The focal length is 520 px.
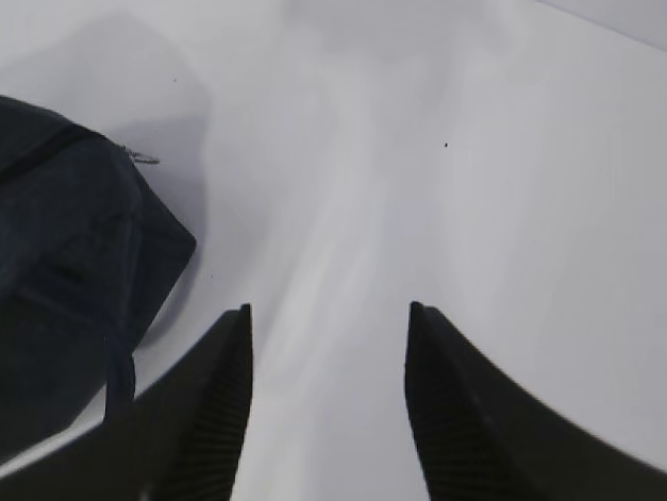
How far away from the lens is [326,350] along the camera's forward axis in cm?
42.2

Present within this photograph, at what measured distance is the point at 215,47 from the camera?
1.491ft

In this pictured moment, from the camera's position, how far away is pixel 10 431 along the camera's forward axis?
0.951 feet

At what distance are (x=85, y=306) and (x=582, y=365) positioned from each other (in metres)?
0.376

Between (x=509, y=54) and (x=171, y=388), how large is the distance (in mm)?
479

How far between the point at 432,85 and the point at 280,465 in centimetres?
34.3

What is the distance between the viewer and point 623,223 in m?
0.459

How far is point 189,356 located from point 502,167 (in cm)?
41.4

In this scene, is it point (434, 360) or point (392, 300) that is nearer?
point (434, 360)

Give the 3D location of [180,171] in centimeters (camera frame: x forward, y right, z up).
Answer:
(43.6, -12.8, 6.6)

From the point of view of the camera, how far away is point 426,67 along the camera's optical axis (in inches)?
18.43

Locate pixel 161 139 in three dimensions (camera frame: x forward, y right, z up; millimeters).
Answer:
(437, -145, 93)

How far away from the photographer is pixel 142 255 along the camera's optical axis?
0.355 m

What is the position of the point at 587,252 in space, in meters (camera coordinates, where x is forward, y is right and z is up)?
(0.452, 0.219, -0.002)

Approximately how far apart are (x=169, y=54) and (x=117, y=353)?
27.9 centimetres

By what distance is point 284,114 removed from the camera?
1.477 ft

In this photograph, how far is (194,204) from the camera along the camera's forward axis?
433 millimetres

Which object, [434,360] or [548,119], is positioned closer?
[434,360]

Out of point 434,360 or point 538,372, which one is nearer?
point 434,360

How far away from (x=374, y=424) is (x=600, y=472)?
370 millimetres

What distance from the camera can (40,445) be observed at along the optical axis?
39.3 centimetres
